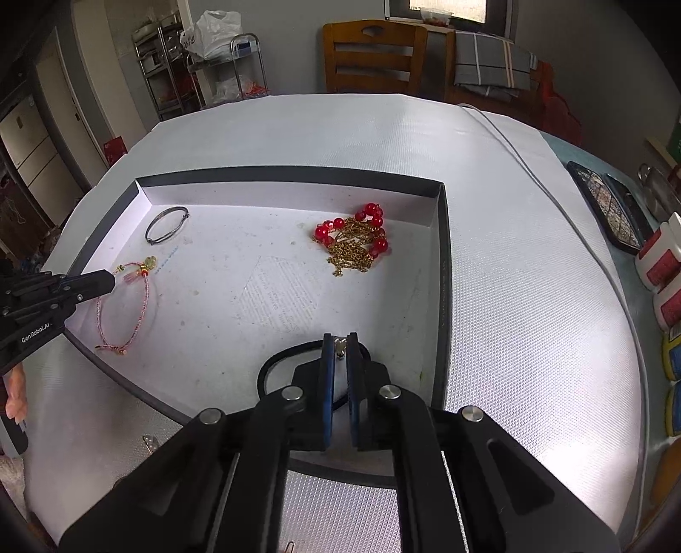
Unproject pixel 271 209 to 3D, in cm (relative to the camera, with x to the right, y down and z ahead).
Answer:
(-5.4, -5.8, 20.6)

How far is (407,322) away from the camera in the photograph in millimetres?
146

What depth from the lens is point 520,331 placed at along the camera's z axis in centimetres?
13.7

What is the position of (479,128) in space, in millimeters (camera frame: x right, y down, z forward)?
(204, -215, 289)

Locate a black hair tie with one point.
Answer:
[272, 362]

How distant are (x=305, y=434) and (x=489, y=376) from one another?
114 millimetres

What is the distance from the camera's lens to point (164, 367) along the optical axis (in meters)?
0.137

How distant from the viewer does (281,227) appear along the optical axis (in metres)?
0.194

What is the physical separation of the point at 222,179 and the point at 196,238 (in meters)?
0.054

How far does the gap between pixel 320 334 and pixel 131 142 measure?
2513 mm

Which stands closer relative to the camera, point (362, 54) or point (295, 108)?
point (295, 108)

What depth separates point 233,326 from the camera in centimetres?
15.2

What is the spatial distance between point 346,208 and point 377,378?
13.7 cm

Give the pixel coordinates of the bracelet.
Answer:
(144, 297)

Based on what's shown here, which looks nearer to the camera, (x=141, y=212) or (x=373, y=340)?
(x=373, y=340)

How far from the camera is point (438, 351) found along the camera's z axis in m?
0.108

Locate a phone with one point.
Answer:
(608, 209)

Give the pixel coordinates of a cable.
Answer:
(531, 169)

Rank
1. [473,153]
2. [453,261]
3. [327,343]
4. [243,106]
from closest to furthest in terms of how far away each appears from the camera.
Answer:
[327,343], [453,261], [473,153], [243,106]

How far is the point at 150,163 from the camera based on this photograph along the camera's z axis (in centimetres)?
31.0

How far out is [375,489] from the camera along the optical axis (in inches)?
3.89
